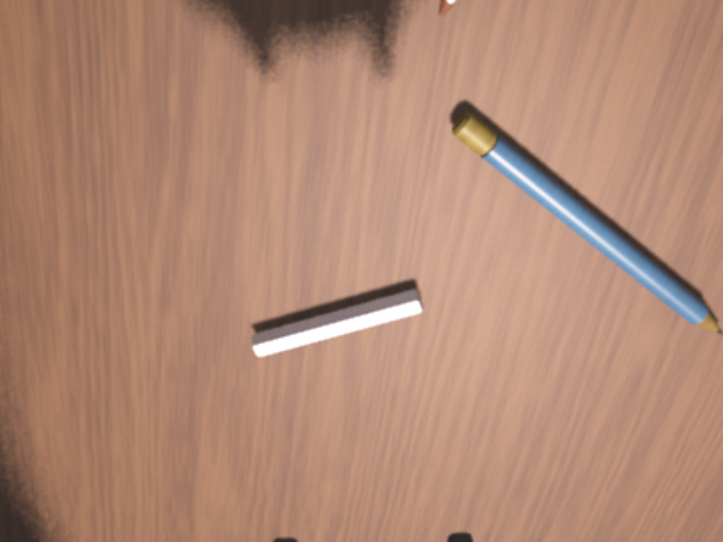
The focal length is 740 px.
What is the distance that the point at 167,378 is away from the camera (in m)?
0.260

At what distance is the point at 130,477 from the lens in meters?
0.286

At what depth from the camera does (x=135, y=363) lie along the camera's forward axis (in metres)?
0.257

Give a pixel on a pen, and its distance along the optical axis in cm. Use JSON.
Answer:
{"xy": [580, 220], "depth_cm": 21.3}

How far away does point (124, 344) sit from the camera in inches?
9.93

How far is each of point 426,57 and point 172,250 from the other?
0.098 m

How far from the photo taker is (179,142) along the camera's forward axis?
213 millimetres

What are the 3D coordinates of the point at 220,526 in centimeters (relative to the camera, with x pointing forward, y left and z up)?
(30.0, 5.6, -10.3)

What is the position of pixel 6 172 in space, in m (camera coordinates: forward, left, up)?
(0.220, 0.104, 0.029)

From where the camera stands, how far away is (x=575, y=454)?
0.274 meters

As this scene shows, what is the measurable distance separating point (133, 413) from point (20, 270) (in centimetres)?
6.6

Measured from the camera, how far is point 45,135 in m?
0.213

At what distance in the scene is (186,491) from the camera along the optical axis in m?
0.290
